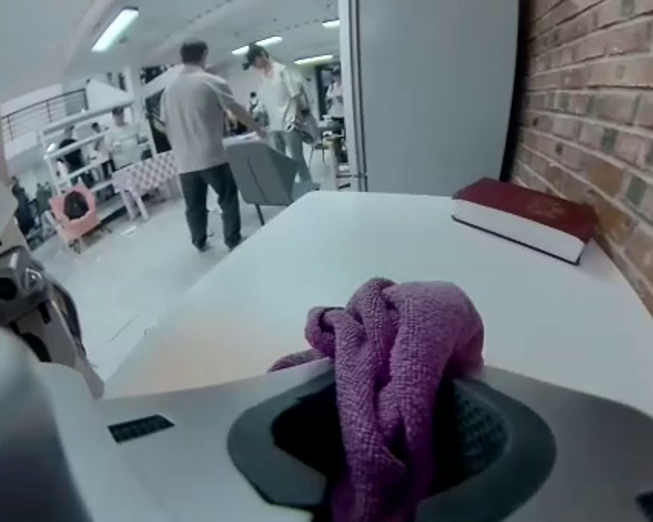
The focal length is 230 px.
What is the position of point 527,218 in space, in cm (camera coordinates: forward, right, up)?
(24.8, 28.4, 5.8)

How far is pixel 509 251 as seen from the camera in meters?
0.267

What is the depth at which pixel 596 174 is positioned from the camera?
21.4cm

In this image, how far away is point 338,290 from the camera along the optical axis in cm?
28.0

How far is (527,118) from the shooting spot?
482 mm

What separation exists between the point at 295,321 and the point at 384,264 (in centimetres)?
13.4

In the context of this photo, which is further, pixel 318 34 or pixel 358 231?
pixel 318 34

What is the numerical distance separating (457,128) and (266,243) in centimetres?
69.0

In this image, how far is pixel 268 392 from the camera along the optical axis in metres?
0.075

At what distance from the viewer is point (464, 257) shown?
279 mm

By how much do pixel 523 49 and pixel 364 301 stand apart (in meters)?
1.030

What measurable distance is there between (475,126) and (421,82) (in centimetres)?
23.3

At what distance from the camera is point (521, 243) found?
27.0 cm

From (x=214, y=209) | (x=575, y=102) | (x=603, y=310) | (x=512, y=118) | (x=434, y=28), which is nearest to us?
(x=603, y=310)

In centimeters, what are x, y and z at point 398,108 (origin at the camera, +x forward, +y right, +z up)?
(65.1, 21.7, 51.1)

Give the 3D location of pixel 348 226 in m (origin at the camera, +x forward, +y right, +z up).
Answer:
(0.404, 0.036, 0.060)

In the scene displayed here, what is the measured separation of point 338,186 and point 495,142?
140.7cm

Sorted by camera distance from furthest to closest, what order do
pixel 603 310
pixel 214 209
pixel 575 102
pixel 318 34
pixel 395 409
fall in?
pixel 318 34 → pixel 214 209 → pixel 575 102 → pixel 603 310 → pixel 395 409

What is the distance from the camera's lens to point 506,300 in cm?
20.9

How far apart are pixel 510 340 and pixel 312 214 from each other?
1.304 feet

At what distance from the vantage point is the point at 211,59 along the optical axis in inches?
158.31

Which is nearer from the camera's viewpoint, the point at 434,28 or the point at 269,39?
the point at 434,28

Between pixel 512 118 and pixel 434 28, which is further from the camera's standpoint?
pixel 512 118
